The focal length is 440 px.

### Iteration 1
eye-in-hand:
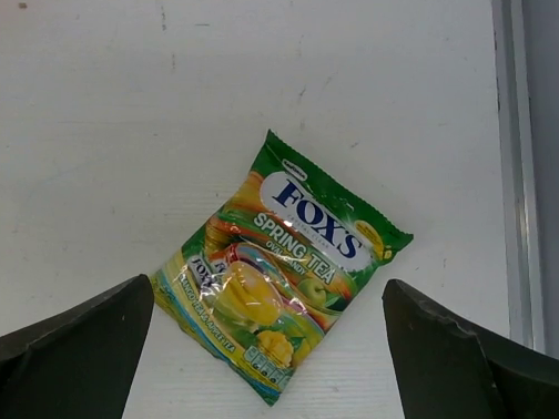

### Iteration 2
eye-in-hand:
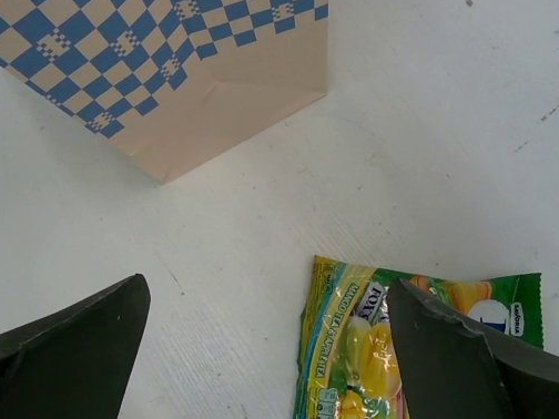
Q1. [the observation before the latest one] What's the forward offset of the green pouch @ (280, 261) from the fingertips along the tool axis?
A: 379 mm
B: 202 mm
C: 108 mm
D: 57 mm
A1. C

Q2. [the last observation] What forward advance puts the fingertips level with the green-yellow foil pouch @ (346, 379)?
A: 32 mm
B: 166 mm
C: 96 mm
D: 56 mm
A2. A

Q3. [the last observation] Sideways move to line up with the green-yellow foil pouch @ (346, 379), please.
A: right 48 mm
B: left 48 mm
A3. A

